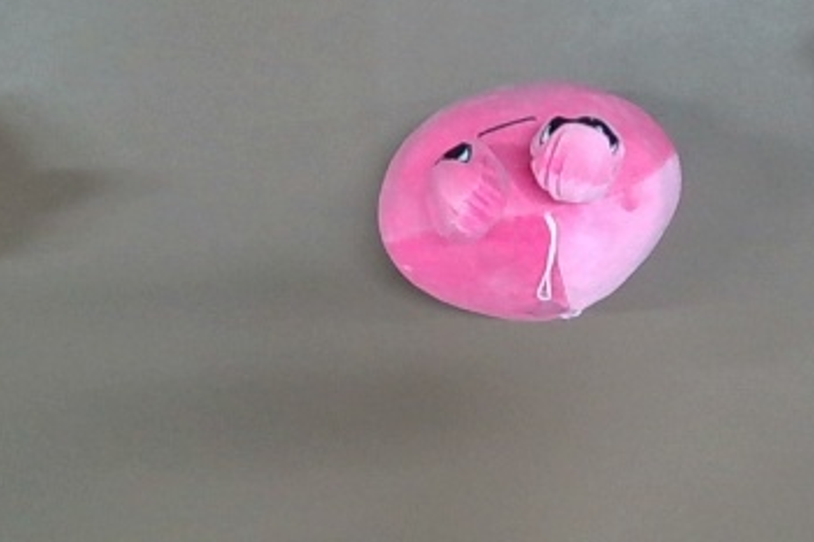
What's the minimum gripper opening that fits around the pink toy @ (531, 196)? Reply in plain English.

It's about 18.1 cm across.

